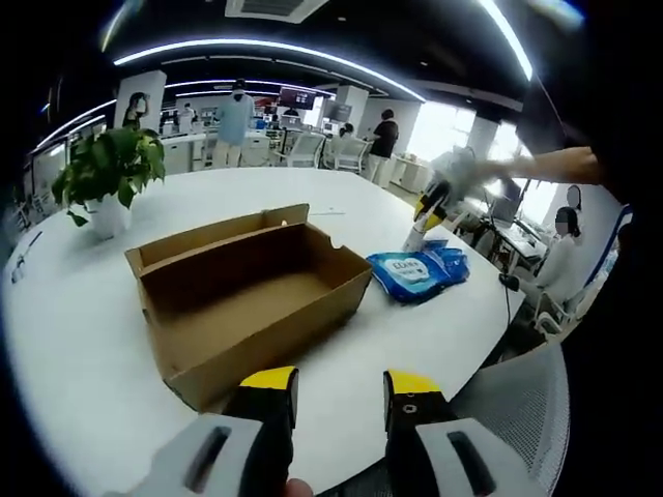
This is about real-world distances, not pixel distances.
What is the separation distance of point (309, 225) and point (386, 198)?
0.696 m

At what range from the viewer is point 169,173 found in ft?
6.697

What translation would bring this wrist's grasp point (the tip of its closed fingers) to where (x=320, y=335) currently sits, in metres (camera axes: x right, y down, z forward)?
(-0.027, 0.045, 0.177)

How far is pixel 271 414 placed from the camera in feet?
0.200

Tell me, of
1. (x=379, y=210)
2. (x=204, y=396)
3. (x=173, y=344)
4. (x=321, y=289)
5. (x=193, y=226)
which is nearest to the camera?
(x=204, y=396)

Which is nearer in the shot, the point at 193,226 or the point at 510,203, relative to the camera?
the point at 193,226

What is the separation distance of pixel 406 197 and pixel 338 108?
2064mm

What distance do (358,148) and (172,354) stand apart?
3.356 meters

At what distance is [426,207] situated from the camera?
45.8cm

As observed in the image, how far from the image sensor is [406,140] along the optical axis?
445.8 centimetres

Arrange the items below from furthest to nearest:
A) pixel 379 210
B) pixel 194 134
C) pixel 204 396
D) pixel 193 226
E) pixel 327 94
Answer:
1. pixel 327 94
2. pixel 194 134
3. pixel 379 210
4. pixel 193 226
5. pixel 204 396

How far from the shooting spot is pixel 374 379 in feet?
0.863

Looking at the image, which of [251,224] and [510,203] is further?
[510,203]

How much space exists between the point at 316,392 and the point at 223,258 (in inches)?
8.80

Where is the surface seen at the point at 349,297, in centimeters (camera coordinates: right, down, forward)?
(1.1, 3.9, 29.9)

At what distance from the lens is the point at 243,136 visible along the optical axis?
6.812ft

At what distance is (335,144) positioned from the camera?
2.910 metres

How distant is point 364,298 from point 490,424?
294mm

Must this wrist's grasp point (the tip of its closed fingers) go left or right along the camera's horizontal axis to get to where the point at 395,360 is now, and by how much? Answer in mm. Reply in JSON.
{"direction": "right", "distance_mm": 81}

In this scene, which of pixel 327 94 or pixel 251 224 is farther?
pixel 327 94

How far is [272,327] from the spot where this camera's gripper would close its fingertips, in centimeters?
9.8

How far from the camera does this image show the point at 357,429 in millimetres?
202

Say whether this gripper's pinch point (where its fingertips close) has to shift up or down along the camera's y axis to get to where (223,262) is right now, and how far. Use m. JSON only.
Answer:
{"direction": "up", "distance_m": 0.060}

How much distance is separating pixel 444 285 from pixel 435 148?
16.038 ft

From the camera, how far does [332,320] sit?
30.1 cm

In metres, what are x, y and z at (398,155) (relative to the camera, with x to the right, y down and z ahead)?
(1.203, -2.400, 4.075)

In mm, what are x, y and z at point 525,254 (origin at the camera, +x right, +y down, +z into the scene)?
(760, -62, 662)
